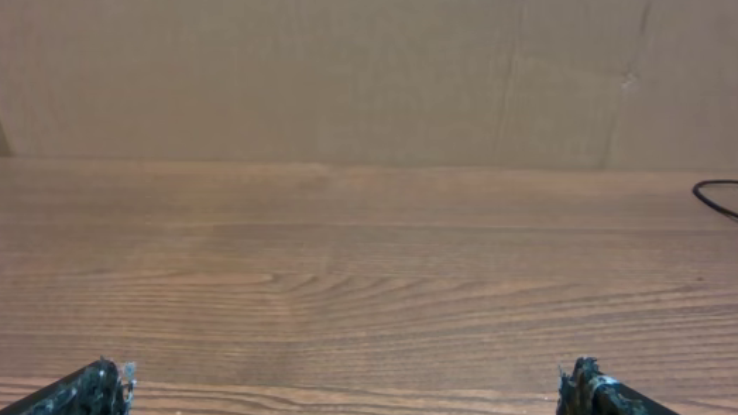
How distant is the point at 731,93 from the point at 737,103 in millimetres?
17

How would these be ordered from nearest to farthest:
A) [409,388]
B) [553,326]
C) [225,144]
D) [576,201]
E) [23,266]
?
1. [409,388]
2. [553,326]
3. [23,266]
4. [576,201]
5. [225,144]

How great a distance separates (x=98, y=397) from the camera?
0.08m

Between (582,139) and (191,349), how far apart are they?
1.743 ft

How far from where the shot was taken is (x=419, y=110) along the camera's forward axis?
0.59m

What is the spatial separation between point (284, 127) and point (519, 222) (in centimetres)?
31.7

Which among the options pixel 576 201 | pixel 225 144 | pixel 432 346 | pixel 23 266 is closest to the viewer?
pixel 432 346

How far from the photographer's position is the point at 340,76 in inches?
22.63

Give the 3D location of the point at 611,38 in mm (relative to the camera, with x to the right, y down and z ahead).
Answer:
(284, -198, 555)

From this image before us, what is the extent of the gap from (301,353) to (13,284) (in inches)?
10.58

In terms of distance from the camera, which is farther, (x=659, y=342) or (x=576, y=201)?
(x=576, y=201)

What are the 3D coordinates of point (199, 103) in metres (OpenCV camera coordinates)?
(-0.220, -0.135, 0.591)

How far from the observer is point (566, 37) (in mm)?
554

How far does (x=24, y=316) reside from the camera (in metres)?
0.34

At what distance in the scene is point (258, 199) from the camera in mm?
525

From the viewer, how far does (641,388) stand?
0.989 ft

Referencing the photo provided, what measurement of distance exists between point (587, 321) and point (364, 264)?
7.35 inches

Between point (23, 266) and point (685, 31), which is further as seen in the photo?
point (685, 31)

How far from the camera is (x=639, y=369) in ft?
1.04

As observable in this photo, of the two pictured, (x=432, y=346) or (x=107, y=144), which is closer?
(x=432, y=346)

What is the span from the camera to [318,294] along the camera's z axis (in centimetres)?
37.7

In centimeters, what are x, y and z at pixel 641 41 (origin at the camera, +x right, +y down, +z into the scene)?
(31.9, -19.5, 55.6)

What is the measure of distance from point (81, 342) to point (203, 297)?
3.63 inches
